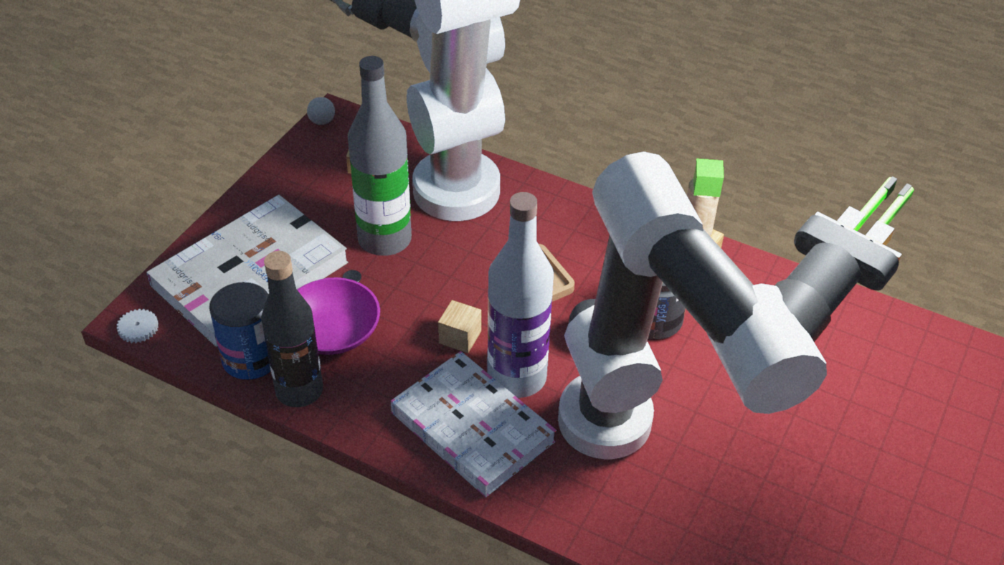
How far does the camera sit from the bottle located at (290, 335)? Answer in feet. Answer: 4.6 feet
Which of these is closer to the viewer: the ball located at (320, 110) or pixel (475, 404)? Answer: Pixel (475, 404)
Which object has the greater depth, pixel (501, 449) or pixel (430, 244)? Answer: Pixel (430, 244)
does the camera sit more than 8 feet from the gear located at (137, 325)
(yes/no) Answer: No
which one closer to camera, pixel (271, 415) or pixel (799, 1)? Answer: Pixel (271, 415)
Pixel (376, 224) — depth? Answer in feet. Answer: 5.4 feet
what depth is pixel (308, 264) at
Answer in feet. Answer: 5.4 feet
How far is the gear located at (137, 325) to the bottle located at (290, 335)? Answer in feet. Answer: 0.9 feet
